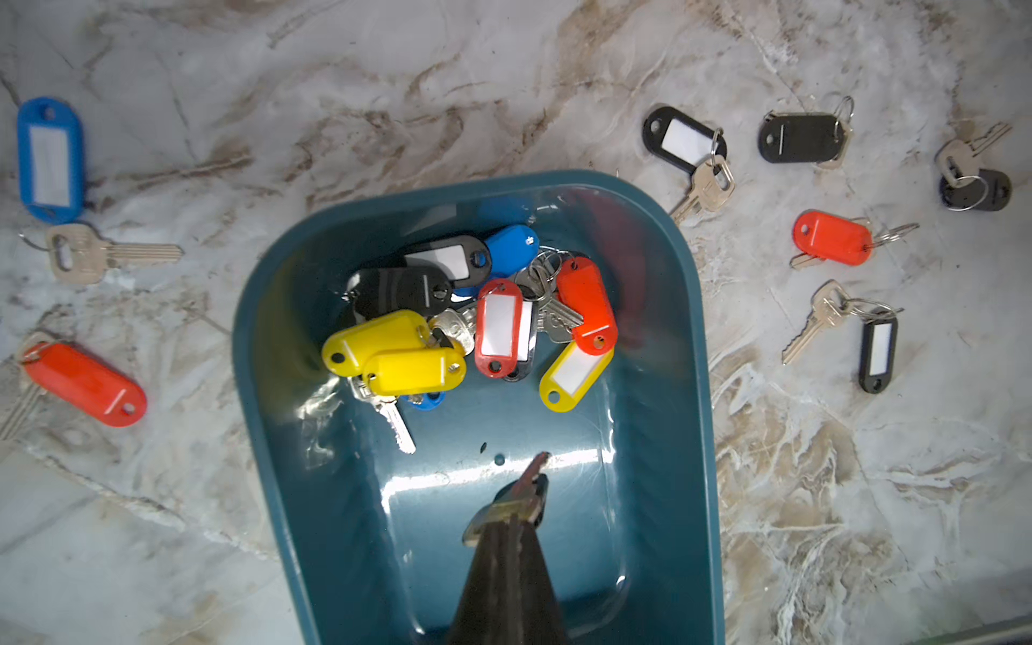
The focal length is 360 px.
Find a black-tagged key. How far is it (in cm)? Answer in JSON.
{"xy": [679, 140], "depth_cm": 18.5}
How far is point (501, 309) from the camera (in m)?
0.17
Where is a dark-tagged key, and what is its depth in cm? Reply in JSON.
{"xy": [417, 287], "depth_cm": 16.2}
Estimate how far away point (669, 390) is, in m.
0.15
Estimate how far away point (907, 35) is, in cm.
19.6
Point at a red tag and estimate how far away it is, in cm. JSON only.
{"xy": [578, 280], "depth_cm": 17.6}
